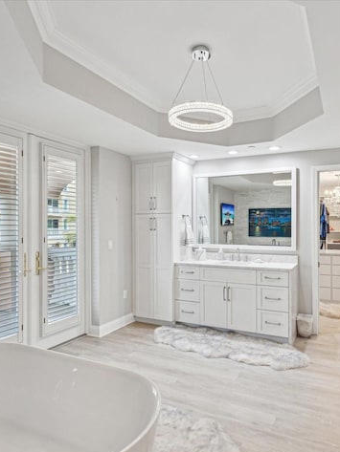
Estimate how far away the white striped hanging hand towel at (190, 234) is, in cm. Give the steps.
Edges: (188, 224), (191, 245)
True size ≈ 29.3 cm
Apparent size = √((191 − 188)² + (245 − 224)²) = 21 px
Focal length ≈ 320 px
Depth = focal length × true size ÷ apparent size = 320 × 29.3 ÷ 21 = 446.5 cm
